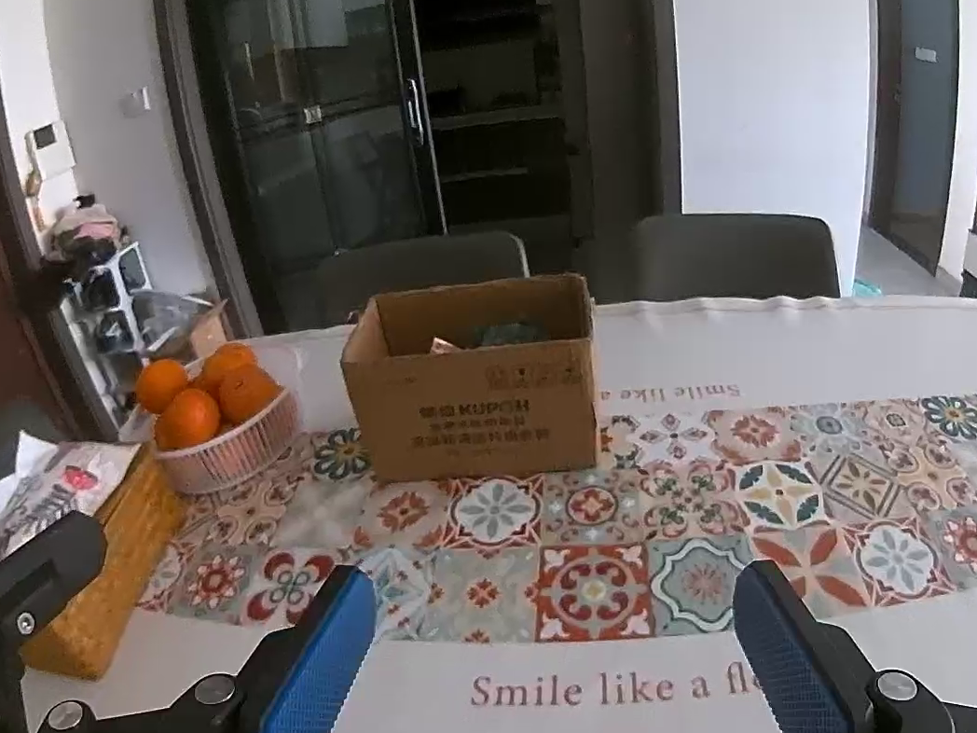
Q: To centre the woven holder near x=119, y=573 in view, should the wrist camera pan left or right?
A: Left
Q: Which side of the woven holder near x=119, y=573 would you tap to send it toward the middle of the picture, left or right?
A: Left
